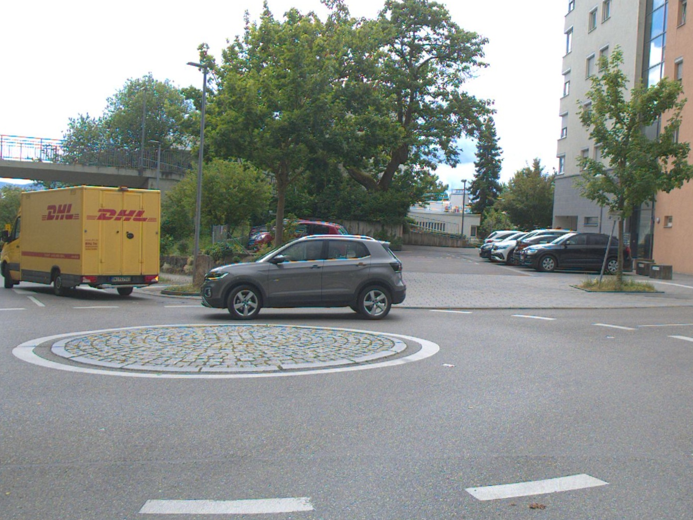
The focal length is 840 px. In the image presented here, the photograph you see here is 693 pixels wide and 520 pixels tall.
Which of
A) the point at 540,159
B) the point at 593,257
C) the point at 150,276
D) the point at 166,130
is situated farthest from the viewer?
the point at 540,159

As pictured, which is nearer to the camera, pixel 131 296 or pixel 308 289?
pixel 308 289

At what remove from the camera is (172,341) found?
38.3 feet

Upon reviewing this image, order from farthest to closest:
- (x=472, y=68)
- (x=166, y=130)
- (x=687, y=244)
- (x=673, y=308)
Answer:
1. (x=166, y=130)
2. (x=472, y=68)
3. (x=687, y=244)
4. (x=673, y=308)

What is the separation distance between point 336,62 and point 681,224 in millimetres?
17072

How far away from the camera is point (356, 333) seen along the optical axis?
13.2 metres

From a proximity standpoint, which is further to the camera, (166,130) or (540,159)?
(540,159)

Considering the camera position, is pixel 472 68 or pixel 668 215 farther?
pixel 472 68

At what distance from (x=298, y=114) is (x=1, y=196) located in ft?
200

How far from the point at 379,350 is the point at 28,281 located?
1551 centimetres

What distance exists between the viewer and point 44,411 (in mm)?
7368

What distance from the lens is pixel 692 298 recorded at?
21200mm

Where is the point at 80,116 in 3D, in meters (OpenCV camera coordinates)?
(-17.68, -9.12, 55.80)

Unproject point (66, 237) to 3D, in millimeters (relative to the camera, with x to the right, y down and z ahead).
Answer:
(-7127, -538, 21410)

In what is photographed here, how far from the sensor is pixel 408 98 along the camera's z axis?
167ft

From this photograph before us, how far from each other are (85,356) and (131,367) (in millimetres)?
1065

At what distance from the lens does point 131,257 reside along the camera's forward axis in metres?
21.0

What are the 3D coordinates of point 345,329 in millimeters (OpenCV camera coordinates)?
(-16, 1118, 14119)

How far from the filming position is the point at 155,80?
58.1 meters

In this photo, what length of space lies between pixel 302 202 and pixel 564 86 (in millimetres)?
20694

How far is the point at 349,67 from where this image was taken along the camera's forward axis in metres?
27.8

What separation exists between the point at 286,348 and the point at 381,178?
4399cm

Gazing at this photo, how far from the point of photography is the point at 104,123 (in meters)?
58.1
